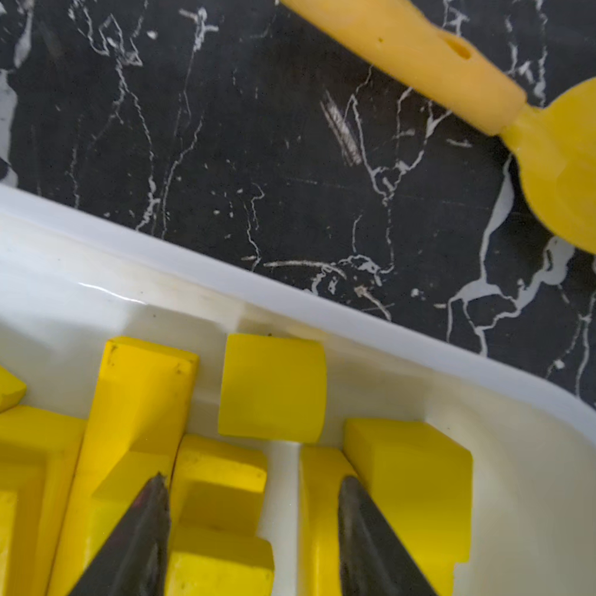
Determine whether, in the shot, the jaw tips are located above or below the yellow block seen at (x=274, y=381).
below
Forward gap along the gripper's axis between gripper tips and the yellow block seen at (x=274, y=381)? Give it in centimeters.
2.8 cm
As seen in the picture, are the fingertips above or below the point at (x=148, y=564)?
above
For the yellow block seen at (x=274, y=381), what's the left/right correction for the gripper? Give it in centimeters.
0.5 cm to the right
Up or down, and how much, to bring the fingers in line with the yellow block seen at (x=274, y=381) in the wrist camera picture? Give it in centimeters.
1.0 cm up
